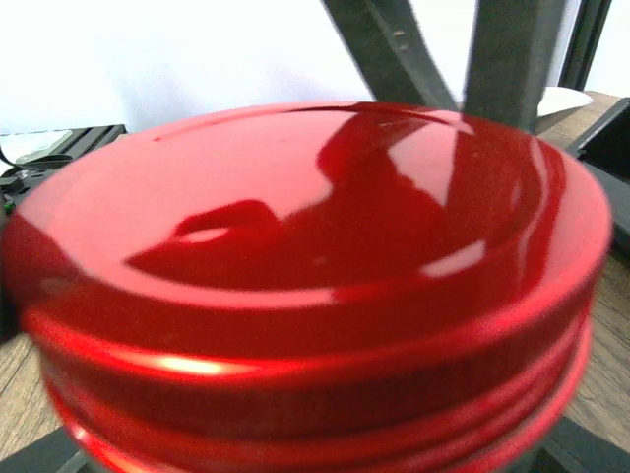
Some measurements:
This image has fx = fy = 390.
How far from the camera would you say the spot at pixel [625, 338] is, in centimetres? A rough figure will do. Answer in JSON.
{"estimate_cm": 18}
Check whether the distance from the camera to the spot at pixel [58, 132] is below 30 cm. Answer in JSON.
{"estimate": false}
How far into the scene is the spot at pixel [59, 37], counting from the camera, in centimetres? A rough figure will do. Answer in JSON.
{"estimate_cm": 49}
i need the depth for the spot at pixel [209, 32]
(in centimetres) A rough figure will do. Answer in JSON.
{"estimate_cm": 52}
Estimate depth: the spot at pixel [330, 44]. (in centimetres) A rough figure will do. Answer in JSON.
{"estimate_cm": 55}
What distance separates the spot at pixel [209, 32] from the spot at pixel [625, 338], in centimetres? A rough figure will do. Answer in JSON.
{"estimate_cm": 55}
